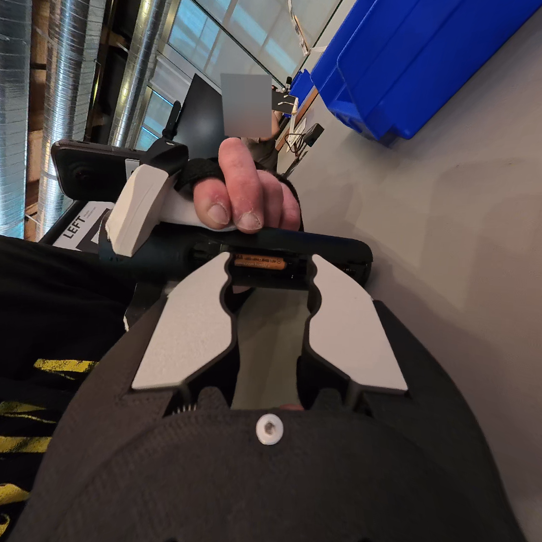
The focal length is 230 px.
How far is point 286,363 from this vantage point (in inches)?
8.34

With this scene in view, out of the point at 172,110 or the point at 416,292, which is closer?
the point at 416,292

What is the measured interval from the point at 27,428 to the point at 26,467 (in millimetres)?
29

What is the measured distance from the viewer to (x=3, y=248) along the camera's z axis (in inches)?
11.23

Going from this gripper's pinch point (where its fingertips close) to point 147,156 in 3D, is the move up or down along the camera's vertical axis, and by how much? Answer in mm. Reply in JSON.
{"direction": "up", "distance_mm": 54}

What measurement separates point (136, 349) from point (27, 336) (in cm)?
27.6

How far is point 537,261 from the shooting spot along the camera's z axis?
10.0 centimetres

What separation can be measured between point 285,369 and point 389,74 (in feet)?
0.877

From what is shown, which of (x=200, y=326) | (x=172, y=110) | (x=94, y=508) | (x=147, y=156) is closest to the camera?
(x=94, y=508)

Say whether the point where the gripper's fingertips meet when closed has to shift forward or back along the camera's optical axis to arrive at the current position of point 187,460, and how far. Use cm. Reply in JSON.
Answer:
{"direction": "back", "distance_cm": 9.9}

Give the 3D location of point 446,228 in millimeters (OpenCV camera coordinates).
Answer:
(112, -27, 145)

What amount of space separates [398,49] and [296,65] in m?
5.057

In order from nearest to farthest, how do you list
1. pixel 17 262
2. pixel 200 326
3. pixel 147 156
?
1. pixel 200 326
2. pixel 147 156
3. pixel 17 262

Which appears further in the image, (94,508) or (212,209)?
(212,209)

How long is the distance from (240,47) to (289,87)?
3.084m

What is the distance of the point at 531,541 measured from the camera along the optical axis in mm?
69

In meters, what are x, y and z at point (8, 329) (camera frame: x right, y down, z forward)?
(-0.269, 0.060, 0.233)

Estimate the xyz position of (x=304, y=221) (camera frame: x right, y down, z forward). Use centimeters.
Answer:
(5.3, -7.8, 35.4)

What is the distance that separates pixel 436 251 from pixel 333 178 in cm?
23.7

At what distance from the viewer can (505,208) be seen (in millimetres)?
122

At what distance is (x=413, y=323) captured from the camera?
132 mm

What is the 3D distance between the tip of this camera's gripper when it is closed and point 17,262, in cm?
34.3

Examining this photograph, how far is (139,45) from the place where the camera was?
3.285m

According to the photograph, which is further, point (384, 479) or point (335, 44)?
point (335, 44)

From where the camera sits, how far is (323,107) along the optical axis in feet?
3.524

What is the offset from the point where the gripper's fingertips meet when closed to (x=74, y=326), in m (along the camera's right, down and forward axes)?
(-0.234, 0.075, 0.127)

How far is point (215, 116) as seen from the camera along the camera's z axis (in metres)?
3.156
